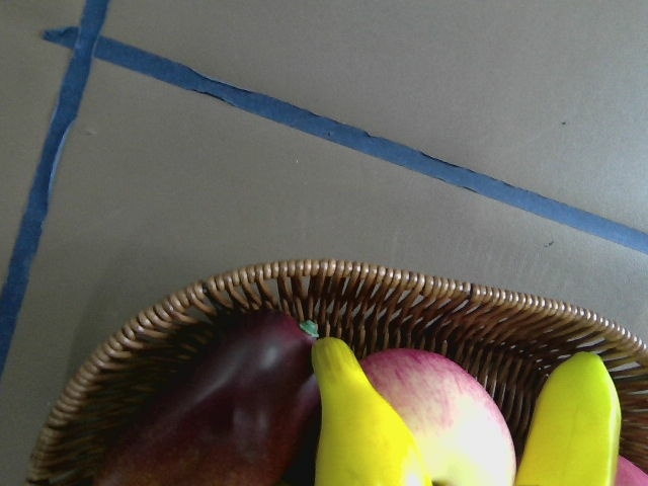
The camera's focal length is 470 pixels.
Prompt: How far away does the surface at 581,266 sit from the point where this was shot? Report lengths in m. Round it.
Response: 0.25 m

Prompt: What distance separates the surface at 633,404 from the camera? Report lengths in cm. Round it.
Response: 23 cm

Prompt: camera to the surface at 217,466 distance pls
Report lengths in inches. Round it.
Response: 7 in

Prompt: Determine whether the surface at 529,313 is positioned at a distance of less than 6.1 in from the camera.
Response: No

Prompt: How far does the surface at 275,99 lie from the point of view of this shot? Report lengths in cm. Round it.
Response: 22 cm

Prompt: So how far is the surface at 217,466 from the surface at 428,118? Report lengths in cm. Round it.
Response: 18 cm

